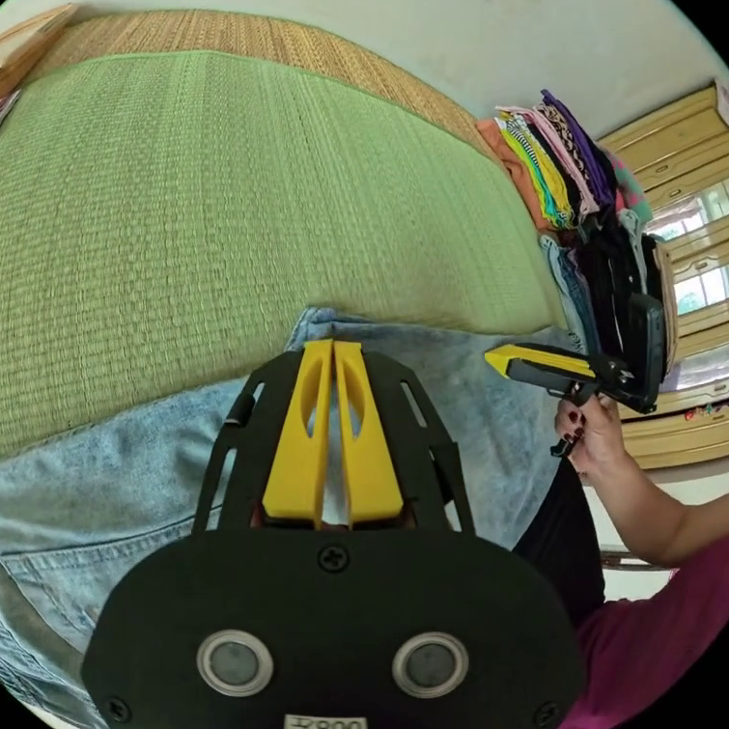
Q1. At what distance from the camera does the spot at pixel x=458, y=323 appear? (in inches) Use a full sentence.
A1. The spot at pixel x=458, y=323 is at a depth of 20.4 inches.

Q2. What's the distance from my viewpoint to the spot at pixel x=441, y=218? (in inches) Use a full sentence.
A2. From the lens, the spot at pixel x=441, y=218 is about 22.6 inches away.

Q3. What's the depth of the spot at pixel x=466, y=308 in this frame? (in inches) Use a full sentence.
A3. From the lens, the spot at pixel x=466, y=308 is about 21.6 inches away.

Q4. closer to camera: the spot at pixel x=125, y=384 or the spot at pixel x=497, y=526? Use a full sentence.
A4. The spot at pixel x=125, y=384 and the spot at pixel x=497, y=526 differ in depth, and the closer of them is the spot at pixel x=125, y=384.

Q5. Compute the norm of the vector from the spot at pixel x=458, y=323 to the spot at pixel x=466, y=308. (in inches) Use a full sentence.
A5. The vector from the spot at pixel x=458, y=323 to the spot at pixel x=466, y=308 has a length of 2.3 inches.

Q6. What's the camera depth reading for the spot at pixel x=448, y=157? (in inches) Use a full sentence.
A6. The spot at pixel x=448, y=157 appears at a camera distance of 27.6 inches.

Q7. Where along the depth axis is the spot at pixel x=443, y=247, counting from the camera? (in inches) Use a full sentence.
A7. The z-distance from the camera to the spot at pixel x=443, y=247 is 21.6 inches.

